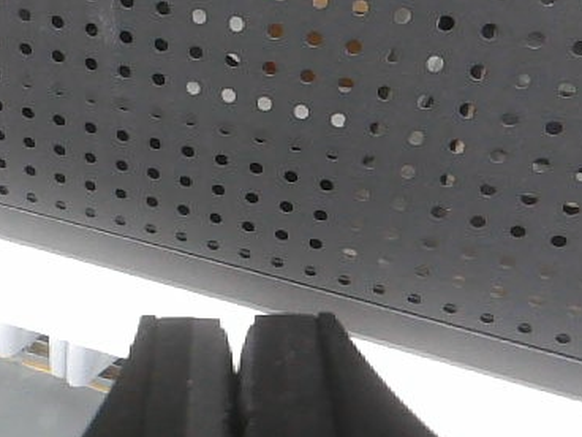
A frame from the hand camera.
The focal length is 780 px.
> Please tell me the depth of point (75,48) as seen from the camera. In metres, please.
I'd estimate 0.339 metres.
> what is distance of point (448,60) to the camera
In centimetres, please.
Depth: 30.5 centimetres.
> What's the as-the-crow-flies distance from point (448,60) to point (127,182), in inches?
Looks like 6.3 inches.
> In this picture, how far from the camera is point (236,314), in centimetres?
About 38.9 centimetres.
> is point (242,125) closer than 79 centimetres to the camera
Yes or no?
Yes.
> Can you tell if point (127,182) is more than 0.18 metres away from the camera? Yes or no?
Yes.
